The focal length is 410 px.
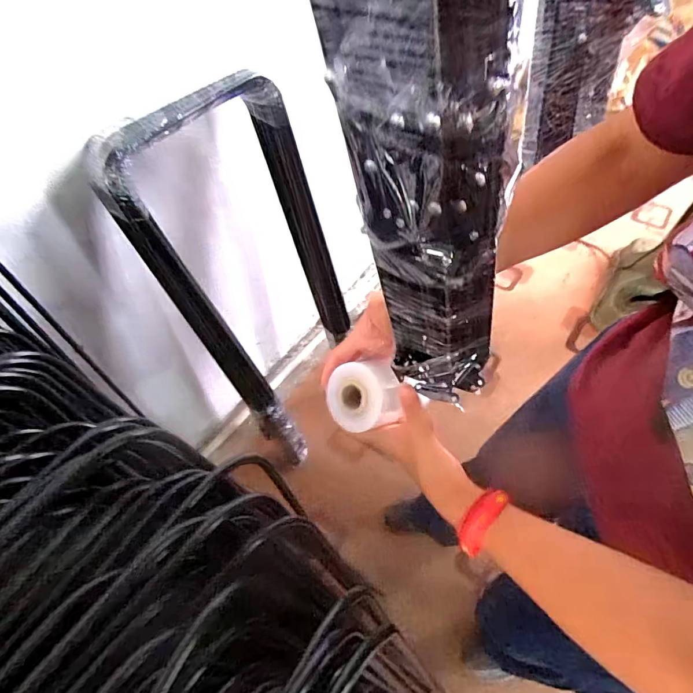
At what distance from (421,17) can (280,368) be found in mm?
1259

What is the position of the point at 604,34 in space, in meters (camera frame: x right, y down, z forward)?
(0.229, -0.276, 0.365)

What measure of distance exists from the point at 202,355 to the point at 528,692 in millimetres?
1080

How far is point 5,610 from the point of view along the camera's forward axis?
298 millimetres

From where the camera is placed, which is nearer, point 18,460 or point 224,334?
point 18,460

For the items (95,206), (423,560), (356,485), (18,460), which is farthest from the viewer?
(356,485)

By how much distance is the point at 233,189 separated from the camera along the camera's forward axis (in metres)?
0.910

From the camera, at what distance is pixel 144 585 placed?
0.985ft

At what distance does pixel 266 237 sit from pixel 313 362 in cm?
48.0

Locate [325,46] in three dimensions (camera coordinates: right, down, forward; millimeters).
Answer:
(-10, -139, 191)

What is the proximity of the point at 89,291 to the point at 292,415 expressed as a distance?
647mm

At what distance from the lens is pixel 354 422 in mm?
390

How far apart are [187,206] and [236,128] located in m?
0.201

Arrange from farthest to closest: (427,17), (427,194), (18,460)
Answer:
1. (18,460)
2. (427,194)
3. (427,17)

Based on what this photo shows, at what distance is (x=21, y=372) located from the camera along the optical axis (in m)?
0.589

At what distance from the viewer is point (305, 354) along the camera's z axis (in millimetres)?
1412

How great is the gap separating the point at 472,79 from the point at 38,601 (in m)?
0.430

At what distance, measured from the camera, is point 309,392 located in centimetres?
130.2

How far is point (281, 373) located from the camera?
1.364 metres

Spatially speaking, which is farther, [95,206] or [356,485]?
[356,485]

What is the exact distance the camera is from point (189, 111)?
0.640 m

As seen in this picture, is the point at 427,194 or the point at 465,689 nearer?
the point at 427,194

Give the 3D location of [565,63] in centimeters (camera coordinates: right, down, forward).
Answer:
(20.5, -26.5, 38.6)
